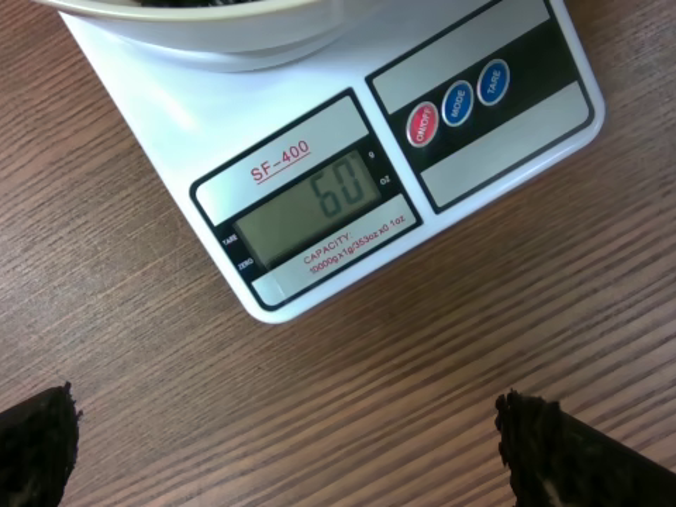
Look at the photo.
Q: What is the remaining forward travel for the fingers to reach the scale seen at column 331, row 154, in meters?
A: 0.090 meters
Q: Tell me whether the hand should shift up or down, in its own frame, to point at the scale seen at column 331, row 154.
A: Up
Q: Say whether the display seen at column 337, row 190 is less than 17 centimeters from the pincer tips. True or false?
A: True
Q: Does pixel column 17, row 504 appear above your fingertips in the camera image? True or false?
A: False
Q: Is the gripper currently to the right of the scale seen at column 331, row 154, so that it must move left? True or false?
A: False
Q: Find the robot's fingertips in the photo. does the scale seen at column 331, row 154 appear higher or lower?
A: Higher
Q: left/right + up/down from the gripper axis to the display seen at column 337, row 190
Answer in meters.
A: Right by 0.014 meters, up by 0.021 meters
